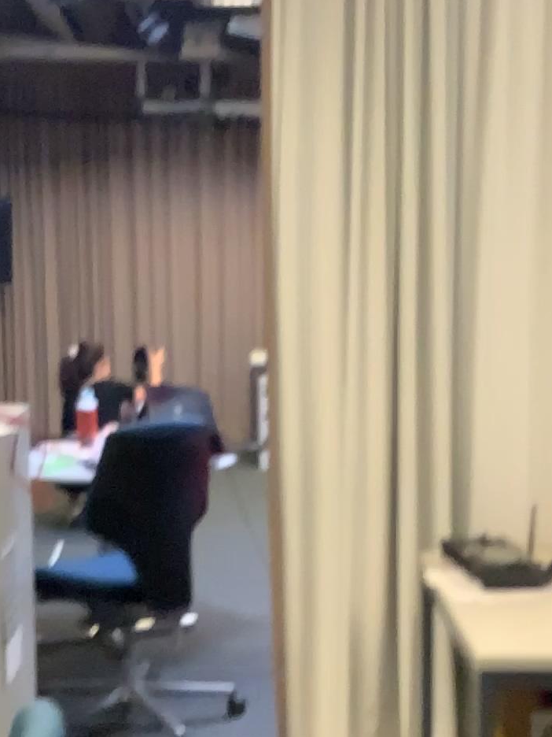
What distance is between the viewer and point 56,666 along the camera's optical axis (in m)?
4.43

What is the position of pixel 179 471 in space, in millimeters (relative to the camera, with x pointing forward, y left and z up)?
(3806, 290, -309)

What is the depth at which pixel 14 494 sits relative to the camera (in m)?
2.84

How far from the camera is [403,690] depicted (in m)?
3.37

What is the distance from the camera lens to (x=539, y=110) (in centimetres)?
324

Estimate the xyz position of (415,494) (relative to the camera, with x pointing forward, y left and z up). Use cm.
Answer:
(333, -37, -33)

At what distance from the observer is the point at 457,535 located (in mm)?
3351

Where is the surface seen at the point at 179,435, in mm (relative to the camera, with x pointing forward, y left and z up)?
(3808, 290, -203)

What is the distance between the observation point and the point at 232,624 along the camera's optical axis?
4.87 m

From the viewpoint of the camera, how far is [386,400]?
3.30m

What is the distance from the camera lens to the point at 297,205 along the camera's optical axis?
3227 millimetres

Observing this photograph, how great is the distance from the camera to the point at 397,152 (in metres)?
3.24
